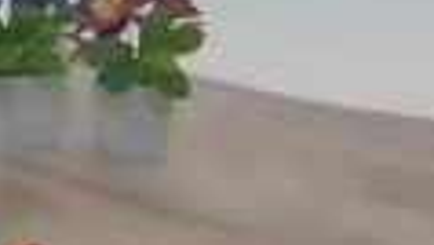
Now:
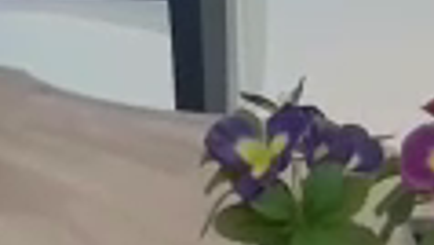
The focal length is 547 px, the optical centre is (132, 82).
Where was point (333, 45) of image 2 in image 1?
hidden
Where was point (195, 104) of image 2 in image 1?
hidden
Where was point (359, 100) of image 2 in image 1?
hidden
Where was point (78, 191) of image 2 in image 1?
out of view
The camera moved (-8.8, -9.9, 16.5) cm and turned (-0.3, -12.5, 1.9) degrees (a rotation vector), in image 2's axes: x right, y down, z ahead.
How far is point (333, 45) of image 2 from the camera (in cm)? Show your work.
In image 1: hidden, so can't triangulate
Depth by eye ≈ 90.7 cm
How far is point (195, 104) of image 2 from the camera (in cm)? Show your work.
In image 1: hidden, so can't triangulate
Depth by eye ≈ 102.5 cm
